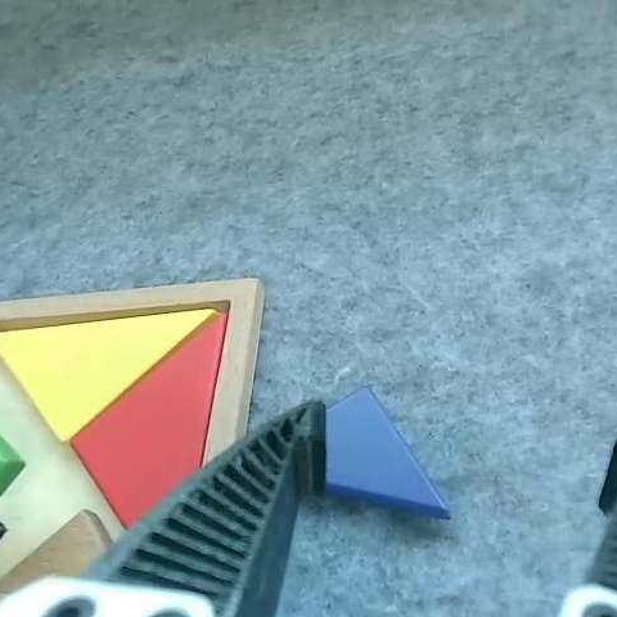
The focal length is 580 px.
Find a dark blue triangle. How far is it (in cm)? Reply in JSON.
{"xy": [373, 456], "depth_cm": 17.2}
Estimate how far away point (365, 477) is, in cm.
16.9
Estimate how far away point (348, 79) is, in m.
0.290
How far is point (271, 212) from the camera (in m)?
0.249
